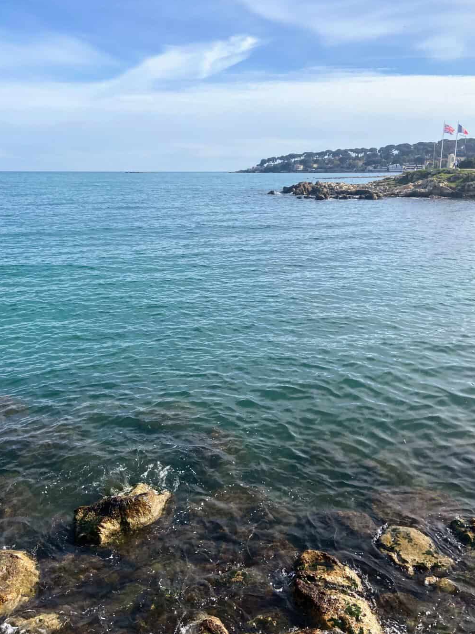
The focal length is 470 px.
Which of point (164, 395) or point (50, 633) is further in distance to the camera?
point (164, 395)

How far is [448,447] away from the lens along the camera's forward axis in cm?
1700

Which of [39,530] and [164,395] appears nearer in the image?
[39,530]

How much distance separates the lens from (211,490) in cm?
1508

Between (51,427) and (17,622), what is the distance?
9.06m

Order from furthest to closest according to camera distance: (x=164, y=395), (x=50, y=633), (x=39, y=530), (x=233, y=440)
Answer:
(x=164, y=395) > (x=233, y=440) > (x=39, y=530) > (x=50, y=633)

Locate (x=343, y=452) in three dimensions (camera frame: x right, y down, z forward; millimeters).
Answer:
(3829, 4885, 16931)

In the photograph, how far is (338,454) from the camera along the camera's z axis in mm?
16780

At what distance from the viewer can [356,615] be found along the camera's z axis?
10.3 m

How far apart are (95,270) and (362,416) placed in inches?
1287

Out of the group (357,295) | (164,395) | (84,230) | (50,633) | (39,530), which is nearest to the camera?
(50,633)

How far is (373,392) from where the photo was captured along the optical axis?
20.8 meters

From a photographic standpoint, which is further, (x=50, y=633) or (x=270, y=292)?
(x=270, y=292)

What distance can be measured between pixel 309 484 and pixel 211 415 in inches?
223

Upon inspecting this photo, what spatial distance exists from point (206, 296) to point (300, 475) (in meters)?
22.1

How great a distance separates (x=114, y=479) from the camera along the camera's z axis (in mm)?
15750

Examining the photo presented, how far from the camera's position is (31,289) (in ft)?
124

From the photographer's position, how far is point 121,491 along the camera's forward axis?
49.9 feet

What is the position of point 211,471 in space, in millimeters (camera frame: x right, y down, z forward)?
(-864, 5241, 16021)

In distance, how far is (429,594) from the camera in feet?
36.4

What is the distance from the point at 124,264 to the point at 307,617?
40781 mm

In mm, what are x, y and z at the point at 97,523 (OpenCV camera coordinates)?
(-3846, 5656, 13001)

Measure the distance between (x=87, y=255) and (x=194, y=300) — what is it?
2156 cm
